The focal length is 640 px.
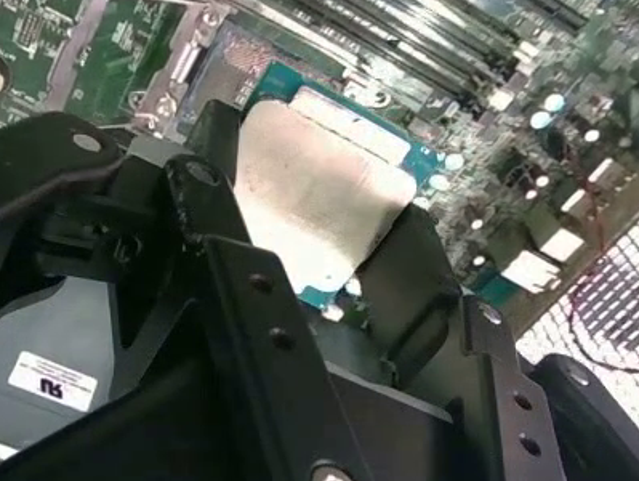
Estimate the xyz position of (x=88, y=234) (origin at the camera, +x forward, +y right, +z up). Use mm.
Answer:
(101, -38, 1)

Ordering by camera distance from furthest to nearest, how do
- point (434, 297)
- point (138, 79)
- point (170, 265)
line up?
point (138, 79)
point (434, 297)
point (170, 265)

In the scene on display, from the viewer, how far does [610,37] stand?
0.277 metres

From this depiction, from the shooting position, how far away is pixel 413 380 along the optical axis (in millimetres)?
122

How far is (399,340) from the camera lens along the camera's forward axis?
136 millimetres

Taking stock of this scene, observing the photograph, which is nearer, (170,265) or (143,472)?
(143,472)

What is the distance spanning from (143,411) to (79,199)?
4.2cm

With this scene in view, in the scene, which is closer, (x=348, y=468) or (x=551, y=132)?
(x=348, y=468)

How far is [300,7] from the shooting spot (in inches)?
10.31

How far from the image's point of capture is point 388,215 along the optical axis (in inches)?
5.94

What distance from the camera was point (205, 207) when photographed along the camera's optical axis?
4.01 inches

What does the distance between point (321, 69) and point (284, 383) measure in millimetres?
223

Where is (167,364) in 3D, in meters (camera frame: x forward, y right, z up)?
(0.091, -0.022, -0.018)

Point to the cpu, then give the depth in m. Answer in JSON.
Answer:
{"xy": [321, 193], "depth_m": 0.147}

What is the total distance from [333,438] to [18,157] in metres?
0.060

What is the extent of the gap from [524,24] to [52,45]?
204mm

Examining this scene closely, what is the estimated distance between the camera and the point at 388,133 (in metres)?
0.142

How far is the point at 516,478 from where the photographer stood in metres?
0.081
